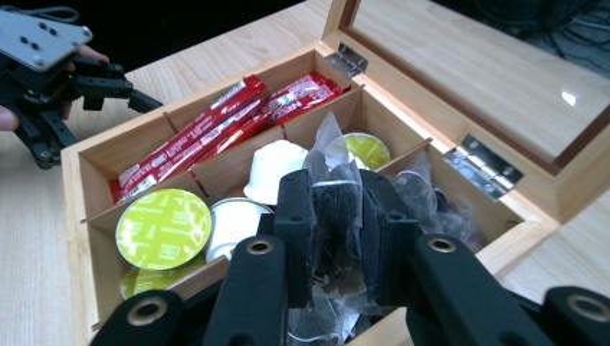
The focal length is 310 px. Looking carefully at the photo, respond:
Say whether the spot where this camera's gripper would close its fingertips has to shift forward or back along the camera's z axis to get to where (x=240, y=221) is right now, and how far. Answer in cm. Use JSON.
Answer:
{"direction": "forward", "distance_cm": 8.1}

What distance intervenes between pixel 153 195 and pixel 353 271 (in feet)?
0.494

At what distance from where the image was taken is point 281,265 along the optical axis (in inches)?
2.48

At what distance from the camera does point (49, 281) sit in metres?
0.249

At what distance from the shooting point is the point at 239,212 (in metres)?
0.197

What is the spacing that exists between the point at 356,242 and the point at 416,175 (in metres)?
0.100

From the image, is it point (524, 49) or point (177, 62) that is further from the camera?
point (177, 62)

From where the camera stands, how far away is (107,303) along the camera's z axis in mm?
165

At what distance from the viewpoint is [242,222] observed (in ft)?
0.634

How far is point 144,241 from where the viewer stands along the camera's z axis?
0.587ft

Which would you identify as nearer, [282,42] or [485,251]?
[485,251]

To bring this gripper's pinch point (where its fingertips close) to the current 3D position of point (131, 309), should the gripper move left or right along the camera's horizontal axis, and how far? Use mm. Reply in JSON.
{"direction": "left", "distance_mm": 39}

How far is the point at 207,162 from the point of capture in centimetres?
20.8

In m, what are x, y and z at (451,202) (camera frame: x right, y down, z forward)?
(0.091, 0.018, 0.194)

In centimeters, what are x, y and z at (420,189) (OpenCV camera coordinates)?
(6.6, 1.0, 17.8)

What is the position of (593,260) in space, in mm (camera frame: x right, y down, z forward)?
(196, 59, 211)

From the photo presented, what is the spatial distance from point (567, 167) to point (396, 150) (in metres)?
0.099

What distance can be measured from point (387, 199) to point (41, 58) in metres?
0.281

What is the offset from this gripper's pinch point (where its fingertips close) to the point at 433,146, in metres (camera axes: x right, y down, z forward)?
(0.071, -0.023, 0.080)

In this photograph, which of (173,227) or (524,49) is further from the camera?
(524,49)

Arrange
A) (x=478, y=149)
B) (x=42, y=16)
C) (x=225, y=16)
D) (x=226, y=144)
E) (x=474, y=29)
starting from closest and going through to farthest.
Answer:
(x=478, y=149)
(x=226, y=144)
(x=42, y=16)
(x=474, y=29)
(x=225, y=16)

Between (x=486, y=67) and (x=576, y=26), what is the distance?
1.596m

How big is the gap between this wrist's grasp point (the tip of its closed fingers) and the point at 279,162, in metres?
0.091

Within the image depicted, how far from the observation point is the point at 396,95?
22.2 centimetres

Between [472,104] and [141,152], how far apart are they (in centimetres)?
24.4

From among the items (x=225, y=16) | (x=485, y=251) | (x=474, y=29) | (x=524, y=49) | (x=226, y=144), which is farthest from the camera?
(x=225, y=16)

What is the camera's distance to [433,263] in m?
0.063
